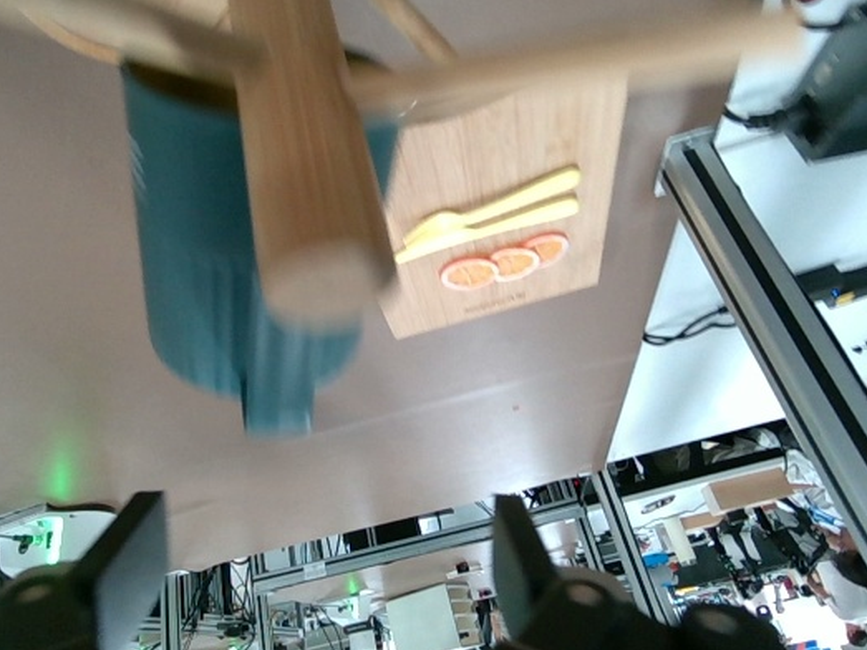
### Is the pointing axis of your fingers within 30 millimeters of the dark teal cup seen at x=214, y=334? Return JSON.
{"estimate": false}

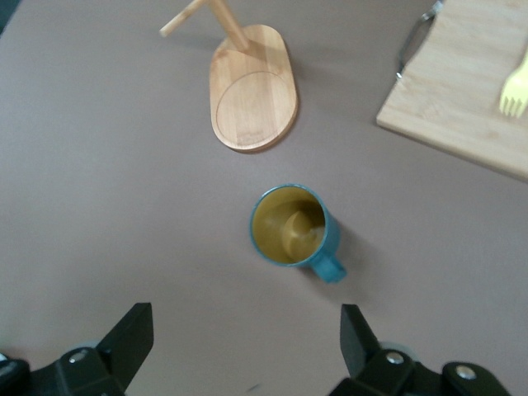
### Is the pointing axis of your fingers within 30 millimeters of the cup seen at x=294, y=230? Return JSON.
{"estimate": false}

